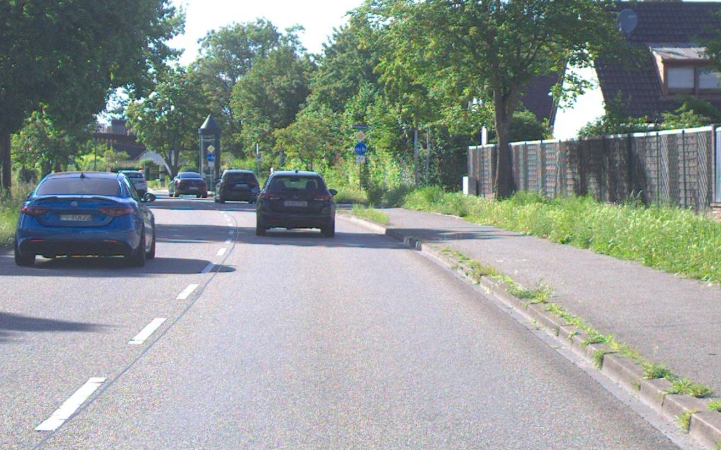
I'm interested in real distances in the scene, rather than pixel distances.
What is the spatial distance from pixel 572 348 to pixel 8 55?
3966cm

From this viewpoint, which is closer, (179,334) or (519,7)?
(179,334)

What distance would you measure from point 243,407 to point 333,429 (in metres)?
1.22

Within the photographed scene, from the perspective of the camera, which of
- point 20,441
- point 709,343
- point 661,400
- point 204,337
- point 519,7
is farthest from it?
point 519,7

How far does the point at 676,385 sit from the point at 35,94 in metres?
38.4

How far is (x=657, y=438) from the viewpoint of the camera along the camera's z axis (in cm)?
1258

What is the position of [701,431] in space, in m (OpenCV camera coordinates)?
(2.01, 1.21, 12.45)

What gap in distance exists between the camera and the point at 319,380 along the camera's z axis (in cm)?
1558

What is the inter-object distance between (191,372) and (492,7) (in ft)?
135

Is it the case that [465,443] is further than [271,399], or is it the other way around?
[271,399]

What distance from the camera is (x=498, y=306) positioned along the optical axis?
81.0ft

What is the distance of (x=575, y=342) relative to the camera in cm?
1950

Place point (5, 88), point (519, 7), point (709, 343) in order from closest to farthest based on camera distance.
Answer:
1. point (709, 343)
2. point (5, 88)
3. point (519, 7)

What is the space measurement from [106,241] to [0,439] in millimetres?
17964

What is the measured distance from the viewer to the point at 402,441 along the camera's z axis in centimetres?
1220

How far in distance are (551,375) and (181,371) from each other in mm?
2875

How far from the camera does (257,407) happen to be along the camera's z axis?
13793mm

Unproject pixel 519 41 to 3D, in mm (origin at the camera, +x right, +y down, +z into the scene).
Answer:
(4237, -4870, 56160)

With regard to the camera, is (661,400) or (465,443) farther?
(661,400)

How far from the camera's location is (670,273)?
28147 mm

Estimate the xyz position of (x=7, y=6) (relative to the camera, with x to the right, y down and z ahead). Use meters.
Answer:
(-8.30, -5.11, 49.46)

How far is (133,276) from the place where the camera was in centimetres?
2932

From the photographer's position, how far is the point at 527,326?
69.6ft
